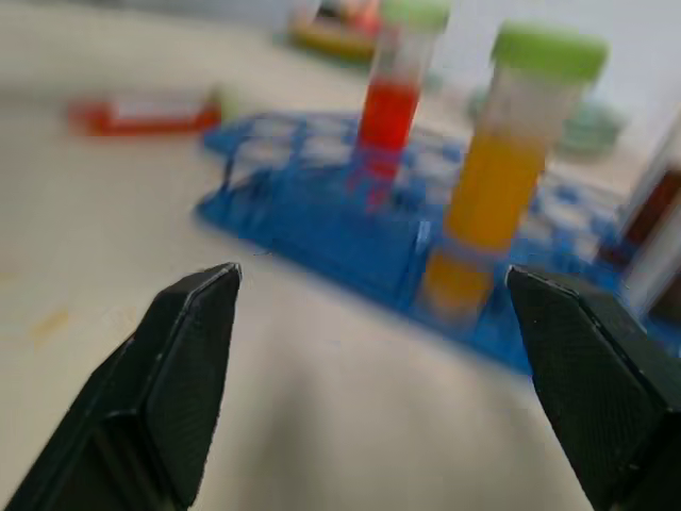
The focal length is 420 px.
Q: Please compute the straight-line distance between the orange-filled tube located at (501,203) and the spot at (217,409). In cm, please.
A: Somewhere around 11 centimeters.
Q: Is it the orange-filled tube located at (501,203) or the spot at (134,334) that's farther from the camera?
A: The orange-filled tube located at (501,203) is the more distant one.
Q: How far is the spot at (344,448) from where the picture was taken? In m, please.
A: 0.13 meters.
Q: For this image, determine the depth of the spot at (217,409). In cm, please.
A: 8 centimeters from the camera.
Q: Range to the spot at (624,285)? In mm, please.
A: Maybe 179 millimeters.
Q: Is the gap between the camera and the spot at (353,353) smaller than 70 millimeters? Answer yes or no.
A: no
